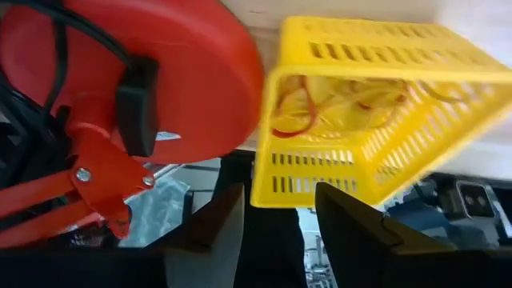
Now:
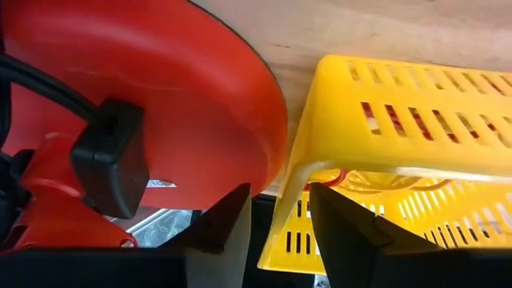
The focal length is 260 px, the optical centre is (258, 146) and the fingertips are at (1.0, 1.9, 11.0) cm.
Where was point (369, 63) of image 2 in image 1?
[319, 21]
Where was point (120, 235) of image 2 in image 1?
[142, 171]
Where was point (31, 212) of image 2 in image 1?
[79, 146]
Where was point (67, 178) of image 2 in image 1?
[100, 122]
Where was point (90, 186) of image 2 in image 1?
[123, 121]
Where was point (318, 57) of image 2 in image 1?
[282, 19]
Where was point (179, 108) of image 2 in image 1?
[184, 59]
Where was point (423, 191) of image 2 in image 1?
[377, 130]
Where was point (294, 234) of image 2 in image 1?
[278, 178]
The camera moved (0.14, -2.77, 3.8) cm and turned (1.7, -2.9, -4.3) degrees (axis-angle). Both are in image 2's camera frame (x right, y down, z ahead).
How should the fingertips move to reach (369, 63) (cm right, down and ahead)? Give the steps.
In image 1: (319, 21)
Lens distortion: small
Corrected for the turn = (319, 21) rotated by (-1.7, 2.9, 4.3) degrees = (341, 34)
Shift in y = 34 - 63 = -29 px
Pixels from centre = 34 - 146 = -112 px
Depth = (focal length * move down - pixels from centre * move ahead) / shift = (260 * (-2.77) - (-112) * 3.8) / (-29) = (-720.2 - (-425.6)) / (-29) = -294.6 / (-29) = 10.2 cm
Right of the camera = (x - centre x) * depth / focal length = (369 - 258) * 10.2 / 260 = 4.4 cm
Down from the camera = (y - centre y) * depth / focal length = (63 - 146) * 10.2 / 260 = -3.3 cm
From the fingertips = (right, down, depth) - fingertips = (4.4, -3.3, 10.2) - (1.0, 1.9, 11.0) = (3.4, -5.2, -0.8) cm
Between the fingers? no
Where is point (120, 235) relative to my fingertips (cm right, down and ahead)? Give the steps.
In image 1: (142, 171)
Lens distortion: small
Corrected for the turn = (142, 171) rotated by (-1.7, 2.9, 4.3) degrees = (155, 170)
Shift in y = 170 - 235 = -65 px
Pixels from centre = 170 - 146 = 24 px
Depth = (focal length * move down - pixels from centre * move ahead) / shift = (260 * (-2.77) - 24 * 3.8) / (-65) = (-720.2 - 91.2) / (-65) = -811.4 / (-65) = 12.5 cm
Right of the camera = (x - centre x) * depth / focal length = (120 - 258) * 12.5 / 260 = -6.6 cm
Down from the camera = (y - centre y) * depth / focal length = (235 - 146) * 12.5 / 260 = 4.3 cm
From the fingertips = (right, down, depth) - fingertips = (-6.6, 4.3, 12.5) - (1.0, 1.9, 11.0) = (-7.6, 2.4, 1.5) cm
Between the fingers? no
